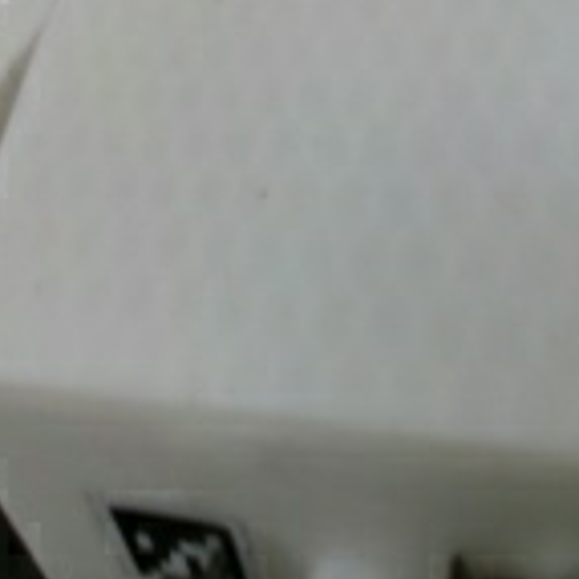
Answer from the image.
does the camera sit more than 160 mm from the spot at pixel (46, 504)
No
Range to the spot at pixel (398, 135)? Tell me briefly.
I'd say 85 mm.
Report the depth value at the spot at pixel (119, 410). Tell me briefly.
Depth: 80 mm.
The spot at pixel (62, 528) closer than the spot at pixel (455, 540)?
No
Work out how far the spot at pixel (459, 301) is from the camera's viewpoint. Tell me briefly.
Somewhere near 75 mm.
